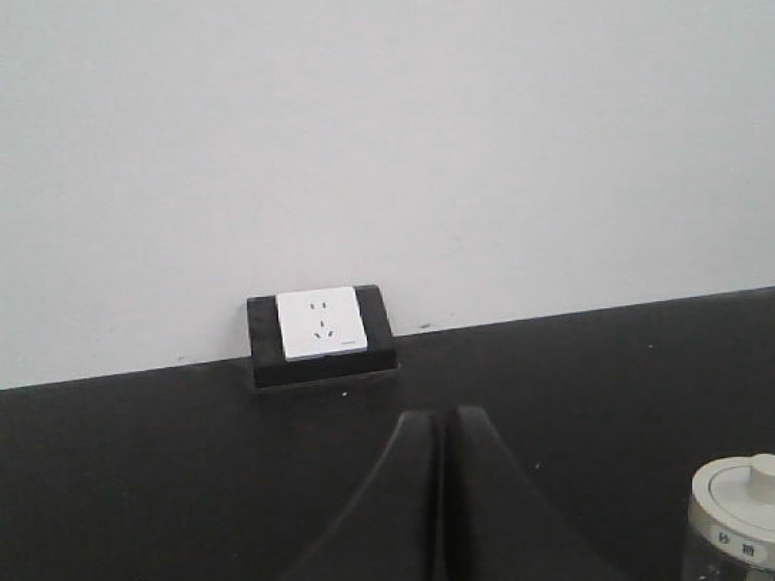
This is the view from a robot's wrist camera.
Q: What's the left-right and up-down distance between where the gripper is pointing and the lid @ (x=765, y=511)?
a: 6.9 inches left, 7.1 inches up
b: 6.9 inches left, 7.1 inches down
c: 6.9 inches right, 7.1 inches down
d: 6.9 inches right, 7.1 inches up
A: c: 6.9 inches right, 7.1 inches down
